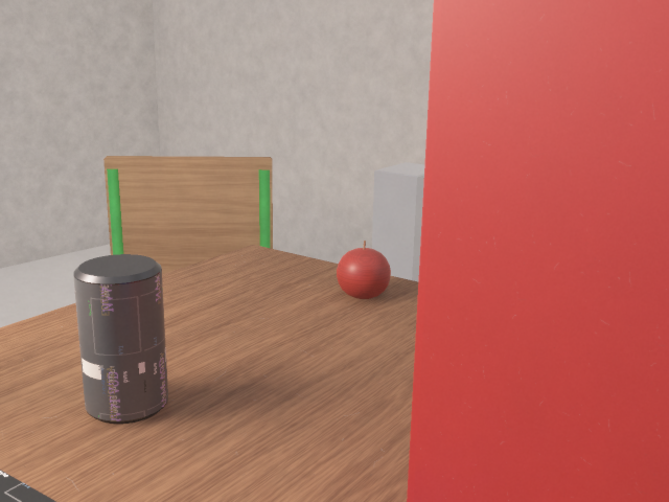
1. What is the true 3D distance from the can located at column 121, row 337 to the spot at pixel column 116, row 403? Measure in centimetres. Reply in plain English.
Roughly 5.5 centimetres in a straight line.
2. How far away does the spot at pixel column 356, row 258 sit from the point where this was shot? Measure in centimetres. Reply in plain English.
Roughly 83.1 centimetres.
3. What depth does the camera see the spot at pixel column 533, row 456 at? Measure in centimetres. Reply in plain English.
Close to 28.3 centimetres.
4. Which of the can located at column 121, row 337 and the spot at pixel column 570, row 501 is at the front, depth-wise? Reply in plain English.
The spot at pixel column 570, row 501 is closest.
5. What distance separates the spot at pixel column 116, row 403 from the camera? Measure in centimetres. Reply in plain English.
Approximately 56.5 centimetres.
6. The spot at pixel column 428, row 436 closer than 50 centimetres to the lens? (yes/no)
Yes
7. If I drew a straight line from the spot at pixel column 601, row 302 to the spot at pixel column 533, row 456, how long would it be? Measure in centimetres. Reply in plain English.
Straight line: 7.2 centimetres.
